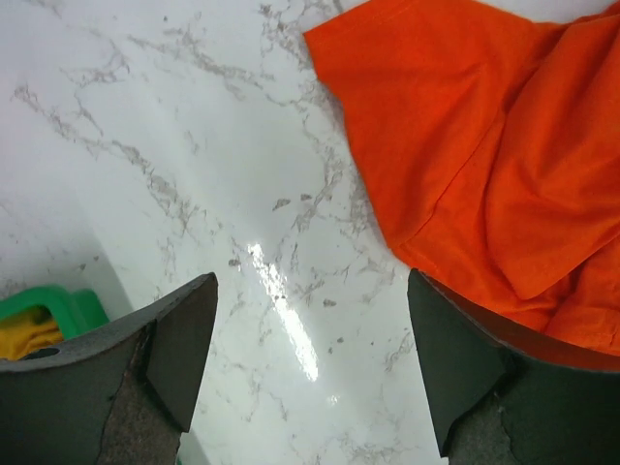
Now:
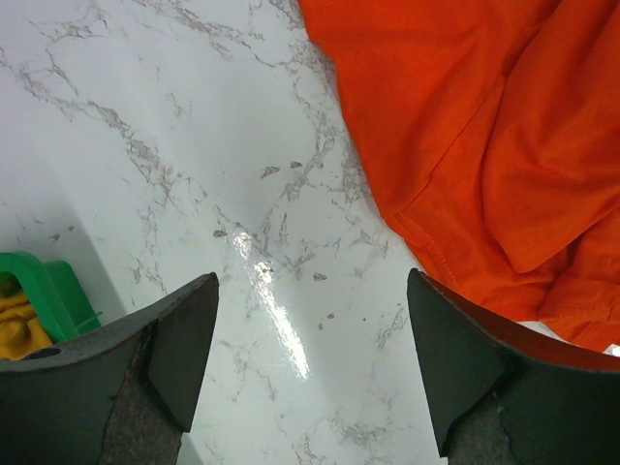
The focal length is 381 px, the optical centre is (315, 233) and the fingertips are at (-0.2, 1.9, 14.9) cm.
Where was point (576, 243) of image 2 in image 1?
[579, 271]
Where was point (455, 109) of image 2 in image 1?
[458, 144]
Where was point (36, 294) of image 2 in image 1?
[65, 324]
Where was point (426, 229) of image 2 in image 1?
[431, 258]
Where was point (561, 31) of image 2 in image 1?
[558, 70]
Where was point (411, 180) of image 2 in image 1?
[416, 211]
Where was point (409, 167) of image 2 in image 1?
[413, 199]
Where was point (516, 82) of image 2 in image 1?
[517, 118]
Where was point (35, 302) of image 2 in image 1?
[64, 332]
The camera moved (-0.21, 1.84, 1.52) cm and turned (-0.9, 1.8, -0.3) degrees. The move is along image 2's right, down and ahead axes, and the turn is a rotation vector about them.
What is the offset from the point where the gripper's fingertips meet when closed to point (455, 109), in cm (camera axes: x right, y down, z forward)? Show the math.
Match in image 1: (458, 144)
Lens distortion: small
Without the rotation = (458, 144) rotated by (0.9, -1.8, 0.3) degrees = (445, 139)
Disparity in y = 139 - 109 = 30 px
Pixels from centre = 139 - 233 = -94 px
Depth = (focal length * move down - pixels from centre * move ahead) / disparity = (381 * 1.84 - (-94) * 1.52) / 30 = (701.04 - (-142.88)) / 30 = 843.92 / 30 = 28.1 cm
Right of the camera = (x - centre x) * depth / focal length = (455 - 315) * 28.1 / 381 = 10.3 cm
Down from the camera = (y - centre y) * depth / focal length = (109 - 233) * 28.1 / 381 = -9.1 cm
From the fingertips = (right, down, depth) - fingertips = (10.3, -9.1, 28.1) - (-0.2, 1.9, 14.9) = (10.5, -11.0, 13.2) cm
Would closing now pinch that exact spot? no
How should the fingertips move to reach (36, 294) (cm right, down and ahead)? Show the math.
Match in image 1: (65, 324)
Lens distortion: small
Without the rotation = (65, 324) rotated by (0.9, -1.8, 0.3) degrees = (48, 318)
Disparity in y = 318 - 294 = 24 px
Pixels from centre = 318 - 233 = 85 px
Depth = (focal length * move down - pixels from centre * move ahead) / disparity = (381 * 1.84 - 85 * 1.52) / 24 = (701.04 - 129.2) / 24 = 571.84 / 24 = 23.8 cm
Right of the camera: about -17.7 cm
Down from the camera: about 3.8 cm
From the fingertips = (right, down, depth) - fingertips = (-17.7, 3.8, 23.8) - (-0.2, 1.9, 14.9) = (-17.5, 1.9, 8.9) cm
Would closing now pinch that exact spot? no
